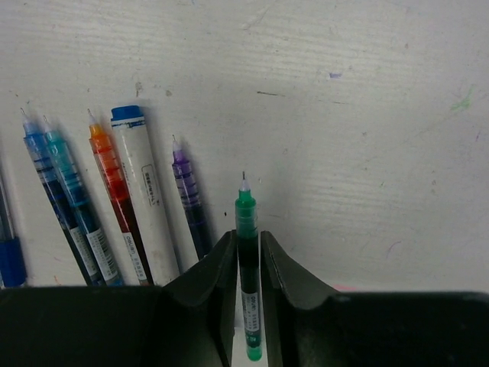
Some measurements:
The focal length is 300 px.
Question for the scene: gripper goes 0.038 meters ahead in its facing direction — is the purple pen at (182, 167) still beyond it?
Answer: no
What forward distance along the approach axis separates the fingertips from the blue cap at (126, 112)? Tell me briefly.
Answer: Around 0.033 meters to go.
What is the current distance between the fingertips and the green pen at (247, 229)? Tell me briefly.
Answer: The gap is 0.013 meters.
